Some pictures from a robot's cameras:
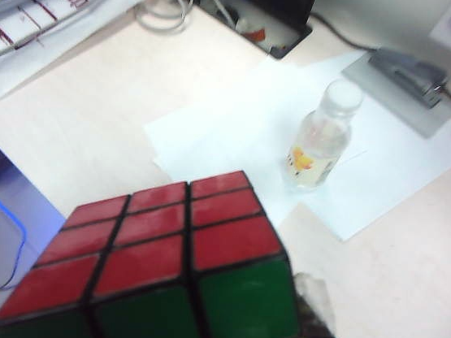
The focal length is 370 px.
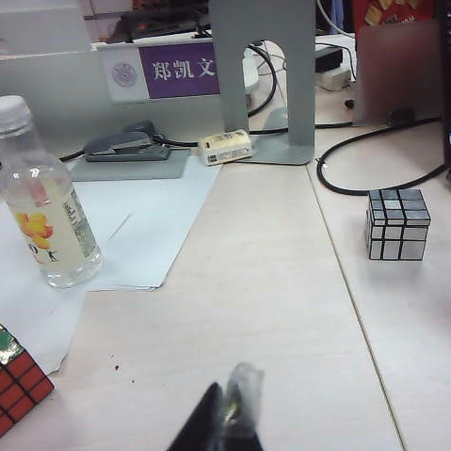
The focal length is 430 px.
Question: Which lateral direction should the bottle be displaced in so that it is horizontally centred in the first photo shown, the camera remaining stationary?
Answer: left

